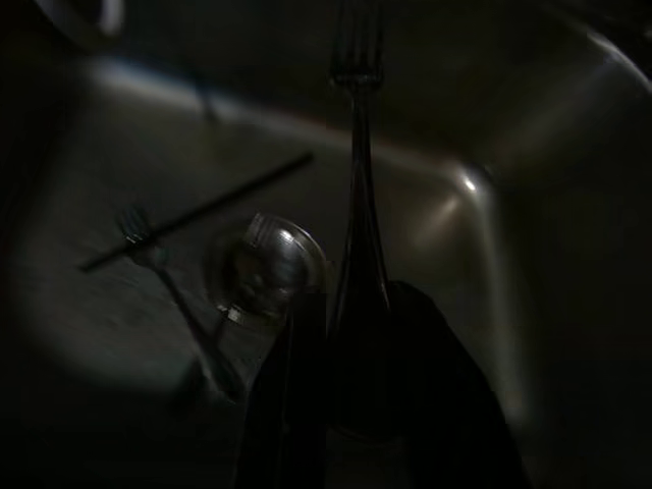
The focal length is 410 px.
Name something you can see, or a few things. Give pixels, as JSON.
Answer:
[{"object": "dark fork", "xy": [357, 153]}]

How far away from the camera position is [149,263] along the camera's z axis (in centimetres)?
33.1

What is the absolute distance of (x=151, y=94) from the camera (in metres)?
0.379

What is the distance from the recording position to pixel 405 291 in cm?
9.9

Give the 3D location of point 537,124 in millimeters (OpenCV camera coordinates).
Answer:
(181, -96, 350)

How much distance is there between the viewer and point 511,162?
1.259 feet

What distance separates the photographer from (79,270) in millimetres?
312

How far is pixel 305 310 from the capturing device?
3.65 inches

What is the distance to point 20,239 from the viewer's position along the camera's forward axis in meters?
0.305

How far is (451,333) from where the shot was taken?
0.292 ft
